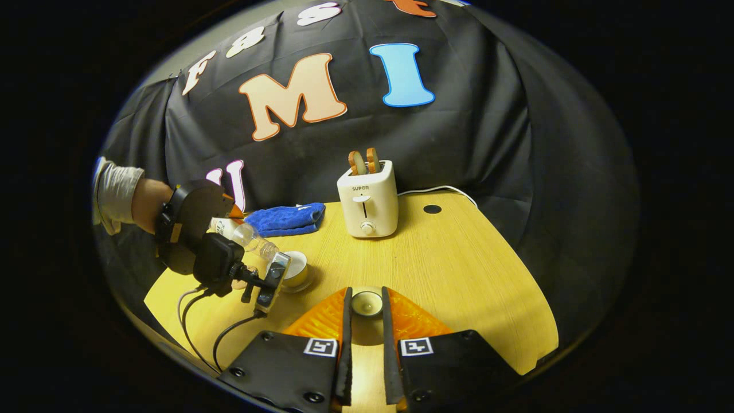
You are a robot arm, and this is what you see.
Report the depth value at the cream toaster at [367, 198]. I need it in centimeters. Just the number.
38.9

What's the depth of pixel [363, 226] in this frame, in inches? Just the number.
16.8

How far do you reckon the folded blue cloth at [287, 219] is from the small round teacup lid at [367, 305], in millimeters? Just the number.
545

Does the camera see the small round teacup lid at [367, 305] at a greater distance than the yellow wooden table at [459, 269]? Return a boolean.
False

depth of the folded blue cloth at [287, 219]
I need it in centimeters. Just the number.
59.1

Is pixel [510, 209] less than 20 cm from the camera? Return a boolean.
False

